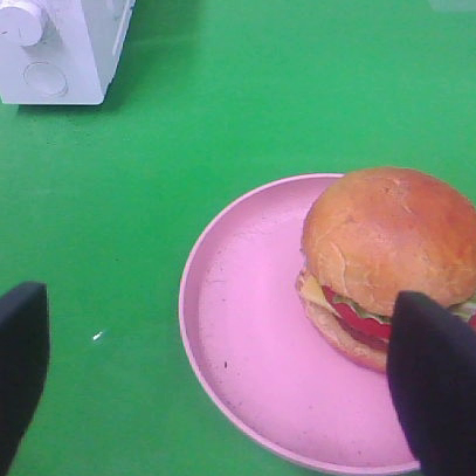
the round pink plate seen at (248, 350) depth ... 0.368 metres
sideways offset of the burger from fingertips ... 0.089 metres right
